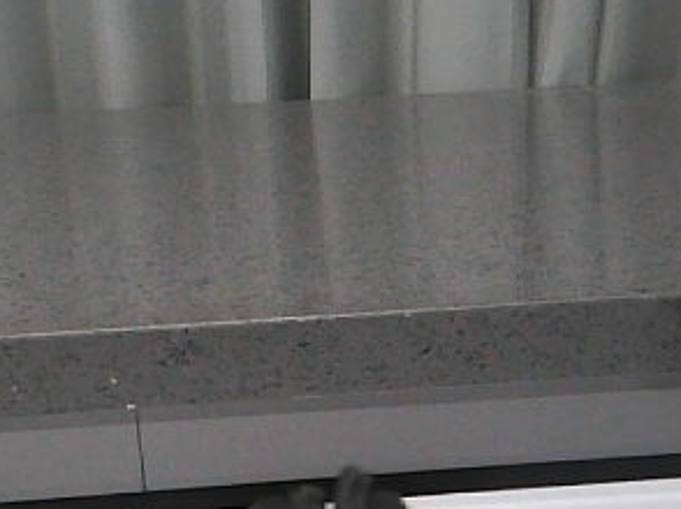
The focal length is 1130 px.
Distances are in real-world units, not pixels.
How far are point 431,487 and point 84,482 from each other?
0.551ft

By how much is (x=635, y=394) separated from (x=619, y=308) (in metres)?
0.05

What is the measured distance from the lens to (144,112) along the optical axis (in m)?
1.12

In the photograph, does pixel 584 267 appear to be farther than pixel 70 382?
Yes

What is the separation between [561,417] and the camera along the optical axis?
0.54 m

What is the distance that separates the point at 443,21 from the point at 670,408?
654 mm

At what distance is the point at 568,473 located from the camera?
0.56 m

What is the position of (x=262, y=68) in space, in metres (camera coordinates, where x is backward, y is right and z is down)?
(-1.120, -0.076, -0.182)

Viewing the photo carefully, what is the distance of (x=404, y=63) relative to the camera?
1150 mm

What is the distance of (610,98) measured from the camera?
1.07 m

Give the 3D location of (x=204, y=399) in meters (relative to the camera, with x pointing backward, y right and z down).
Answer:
(-0.519, -0.062, 0.067)

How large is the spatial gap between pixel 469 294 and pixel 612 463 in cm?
11.3

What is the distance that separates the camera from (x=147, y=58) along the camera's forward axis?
3.706 feet

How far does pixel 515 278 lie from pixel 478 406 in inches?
2.54

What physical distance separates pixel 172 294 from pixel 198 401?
2.37 inches

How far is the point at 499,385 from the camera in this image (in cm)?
52.8

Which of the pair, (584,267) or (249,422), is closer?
(249,422)

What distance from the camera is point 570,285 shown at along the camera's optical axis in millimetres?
538

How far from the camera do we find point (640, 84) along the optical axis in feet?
3.73

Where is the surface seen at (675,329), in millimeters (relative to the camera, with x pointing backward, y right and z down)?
(-521, 153, 35)
